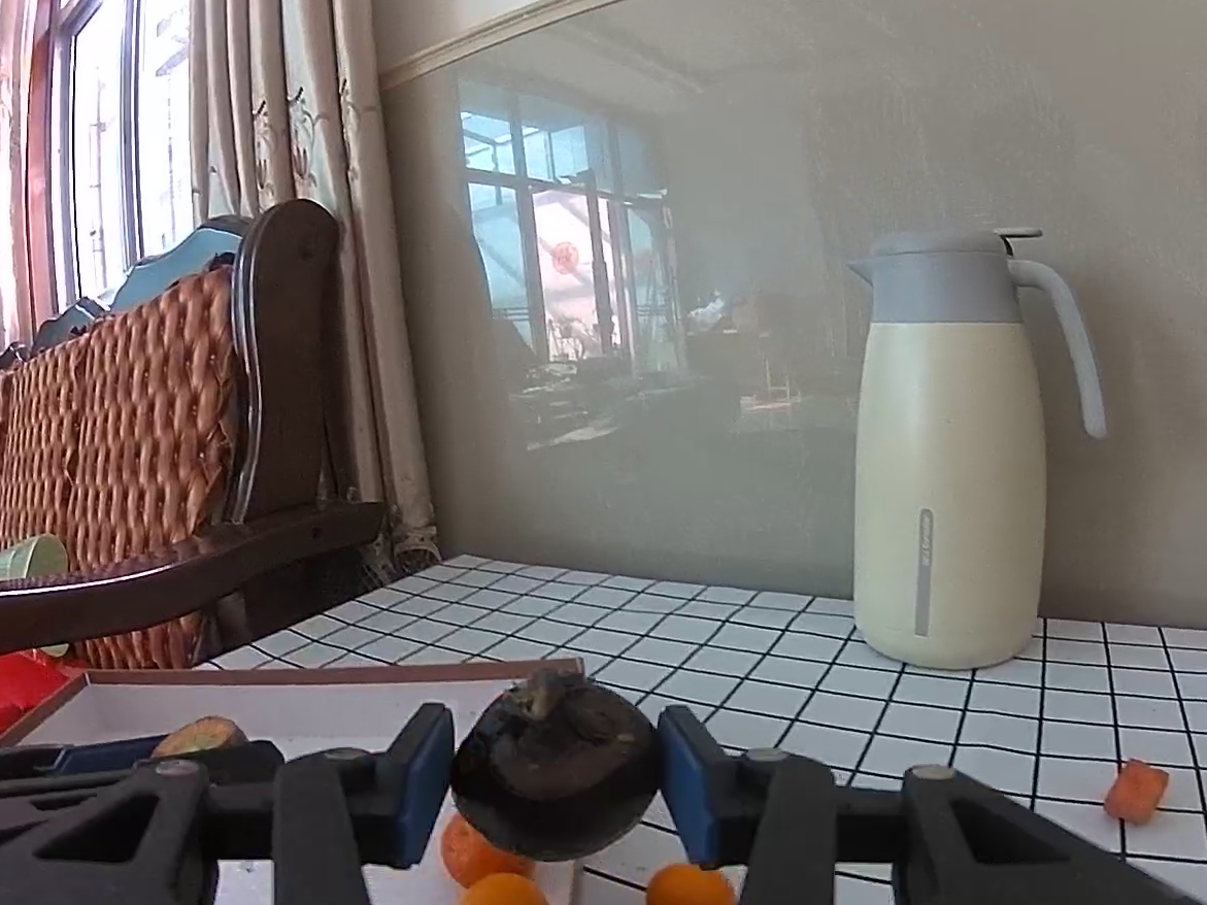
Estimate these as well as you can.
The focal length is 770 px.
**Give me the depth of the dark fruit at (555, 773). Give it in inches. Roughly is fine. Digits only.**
5

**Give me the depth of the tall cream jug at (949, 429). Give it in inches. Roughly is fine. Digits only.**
16

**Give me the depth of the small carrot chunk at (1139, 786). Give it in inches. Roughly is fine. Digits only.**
10

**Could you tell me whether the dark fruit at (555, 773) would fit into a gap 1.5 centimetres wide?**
No

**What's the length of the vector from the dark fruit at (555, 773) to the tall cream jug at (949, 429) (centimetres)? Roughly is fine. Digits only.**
38

